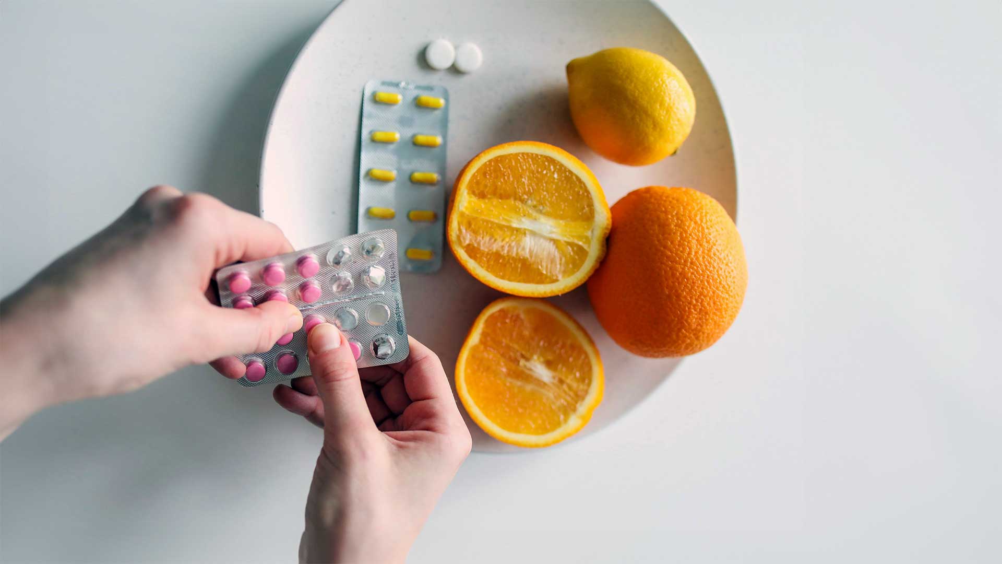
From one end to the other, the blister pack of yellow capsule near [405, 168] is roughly 0.101 m.
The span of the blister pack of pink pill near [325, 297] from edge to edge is 0.056 m.
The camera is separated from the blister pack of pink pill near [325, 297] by 0.359 m.
